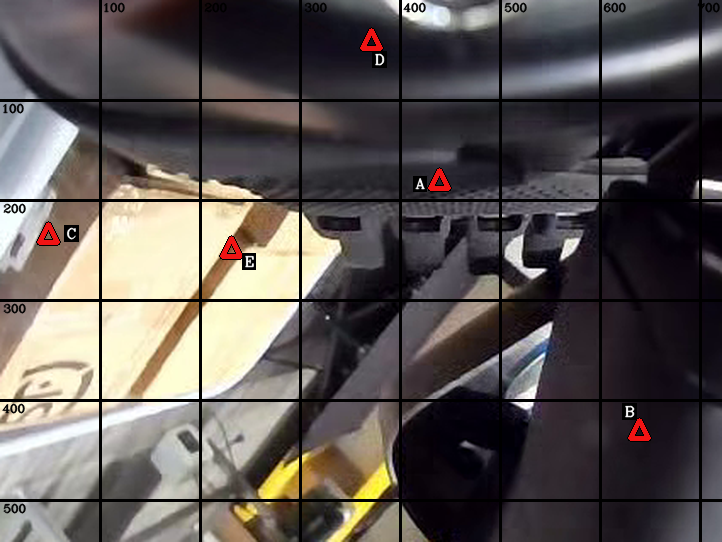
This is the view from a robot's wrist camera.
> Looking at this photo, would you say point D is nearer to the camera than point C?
yes
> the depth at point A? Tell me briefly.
Its depth is about 0.066 m.
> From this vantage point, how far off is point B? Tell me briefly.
Roughly 0.042 m.
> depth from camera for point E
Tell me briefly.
I'd estimate 0.518 m.
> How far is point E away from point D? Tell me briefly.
Close to 0.487 m.
